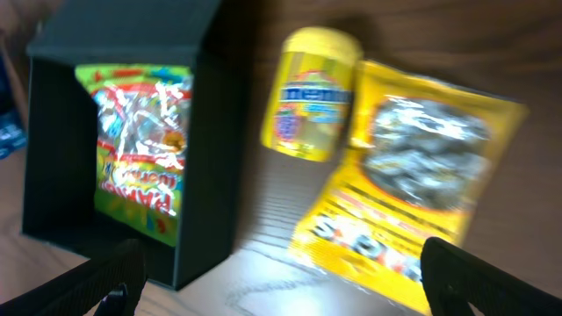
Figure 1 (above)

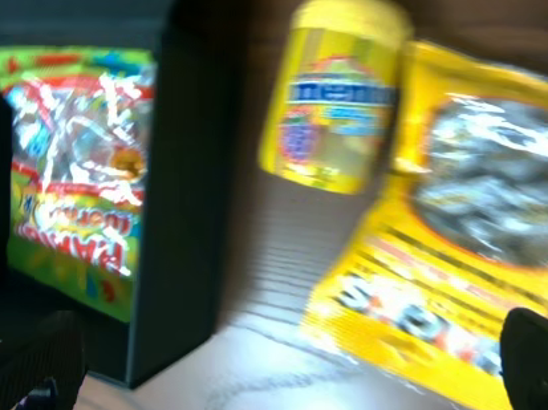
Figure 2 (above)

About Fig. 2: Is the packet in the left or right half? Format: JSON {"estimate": "left"}
